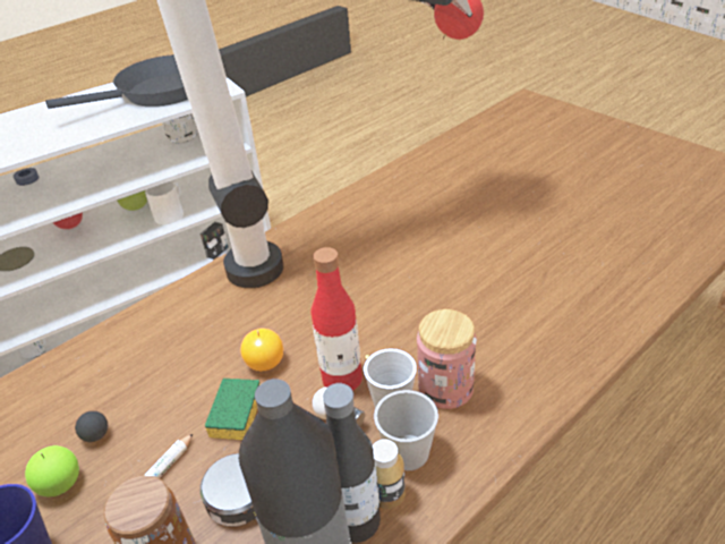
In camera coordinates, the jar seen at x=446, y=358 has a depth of 84 cm.
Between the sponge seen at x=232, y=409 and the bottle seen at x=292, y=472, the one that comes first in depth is the bottle.
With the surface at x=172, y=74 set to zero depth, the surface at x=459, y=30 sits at -70 cm.
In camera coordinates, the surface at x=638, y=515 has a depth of 151 cm.
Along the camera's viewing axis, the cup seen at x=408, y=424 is 87 cm out.
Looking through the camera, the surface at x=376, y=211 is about 129 cm away.
